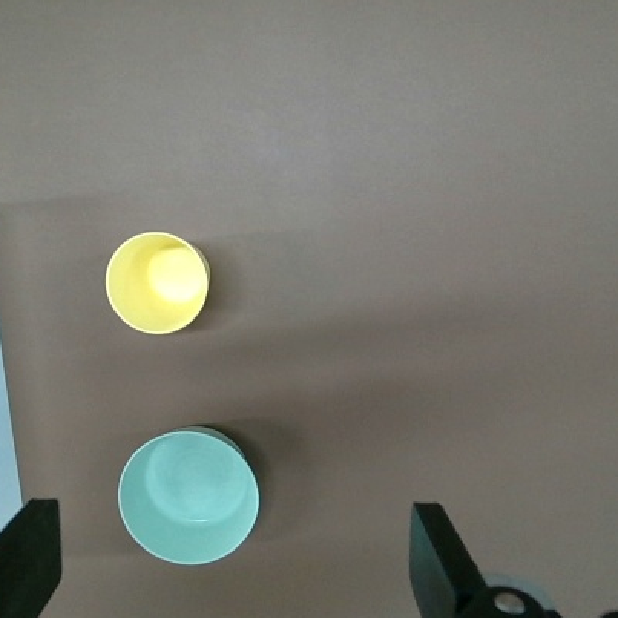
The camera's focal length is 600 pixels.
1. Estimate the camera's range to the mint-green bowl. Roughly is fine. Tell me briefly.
The depth is 55 centimeters.
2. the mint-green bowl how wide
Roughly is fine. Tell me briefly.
12 centimeters wide.
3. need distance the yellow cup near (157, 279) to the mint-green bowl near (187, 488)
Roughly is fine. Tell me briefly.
Approximately 20 centimeters.
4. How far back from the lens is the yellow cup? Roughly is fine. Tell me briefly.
52 centimeters or so.
